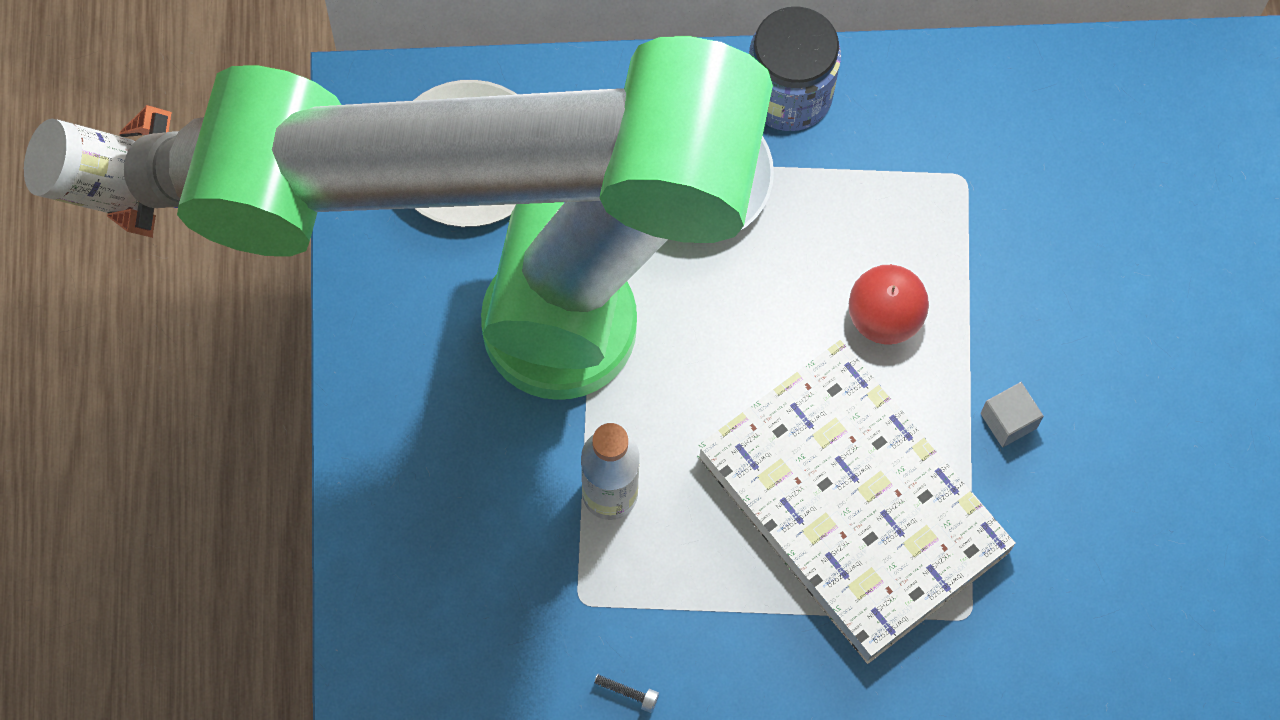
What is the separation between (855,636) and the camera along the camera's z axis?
2.097 metres

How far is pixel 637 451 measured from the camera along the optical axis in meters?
2.069

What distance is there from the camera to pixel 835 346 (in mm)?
2188

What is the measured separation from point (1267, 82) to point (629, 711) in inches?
33.95

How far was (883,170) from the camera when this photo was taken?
228.4 cm

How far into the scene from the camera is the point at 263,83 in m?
1.901

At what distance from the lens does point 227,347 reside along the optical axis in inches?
119.46

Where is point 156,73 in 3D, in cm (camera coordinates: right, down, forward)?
(-63.0, -37.3, 316.2)

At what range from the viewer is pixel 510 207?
2245 mm

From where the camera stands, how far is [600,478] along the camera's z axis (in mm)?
2059

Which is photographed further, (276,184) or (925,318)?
(925,318)

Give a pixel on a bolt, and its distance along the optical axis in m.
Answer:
(630,692), 2.098 m

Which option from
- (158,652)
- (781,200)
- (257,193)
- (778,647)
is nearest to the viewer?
(257,193)

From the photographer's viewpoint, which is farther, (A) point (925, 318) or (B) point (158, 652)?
(B) point (158, 652)

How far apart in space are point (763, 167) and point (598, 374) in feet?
0.854

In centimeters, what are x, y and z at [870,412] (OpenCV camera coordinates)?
(20.6, 4.7, 216.7)

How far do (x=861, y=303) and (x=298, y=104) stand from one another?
56.2 cm

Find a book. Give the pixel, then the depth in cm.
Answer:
(854, 500), 213.9 cm

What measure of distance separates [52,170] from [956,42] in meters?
0.863
